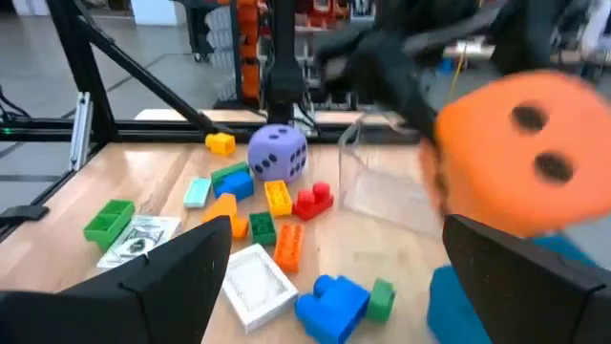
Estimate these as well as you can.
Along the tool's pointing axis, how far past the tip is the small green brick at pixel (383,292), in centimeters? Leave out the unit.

16.5

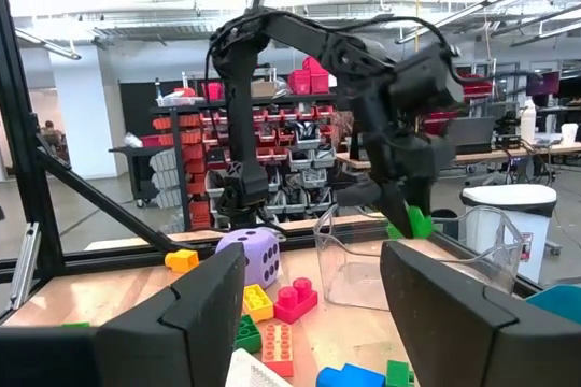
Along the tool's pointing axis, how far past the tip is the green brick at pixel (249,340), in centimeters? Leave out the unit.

21.0

